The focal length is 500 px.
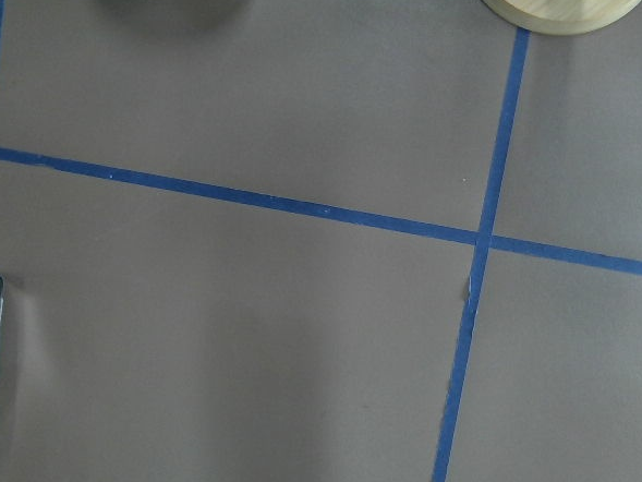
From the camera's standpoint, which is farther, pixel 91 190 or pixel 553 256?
pixel 91 190

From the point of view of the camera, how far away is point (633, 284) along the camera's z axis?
367mm

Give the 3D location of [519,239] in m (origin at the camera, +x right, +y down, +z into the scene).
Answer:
(0.147, -0.001, 0.373)

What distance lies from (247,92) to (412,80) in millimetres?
125

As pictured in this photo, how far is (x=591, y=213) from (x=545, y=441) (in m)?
0.172

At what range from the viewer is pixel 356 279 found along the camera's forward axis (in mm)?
380

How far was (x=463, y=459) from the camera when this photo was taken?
0.373m

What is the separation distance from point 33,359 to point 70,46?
0.248m

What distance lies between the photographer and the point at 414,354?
0.377 metres

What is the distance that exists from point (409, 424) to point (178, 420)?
6.95 inches

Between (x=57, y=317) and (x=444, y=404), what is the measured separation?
306 mm

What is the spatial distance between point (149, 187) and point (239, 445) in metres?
0.210

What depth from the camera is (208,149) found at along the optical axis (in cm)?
38.9

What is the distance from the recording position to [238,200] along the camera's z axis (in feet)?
1.269

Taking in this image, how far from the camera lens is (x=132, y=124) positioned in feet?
1.290

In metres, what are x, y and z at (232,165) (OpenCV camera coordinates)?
(-0.068, -0.058, 0.387)

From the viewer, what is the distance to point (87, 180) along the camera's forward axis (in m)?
0.395

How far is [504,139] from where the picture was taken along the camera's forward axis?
374 mm

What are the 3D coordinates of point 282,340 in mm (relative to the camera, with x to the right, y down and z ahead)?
(-29, 76, 383)
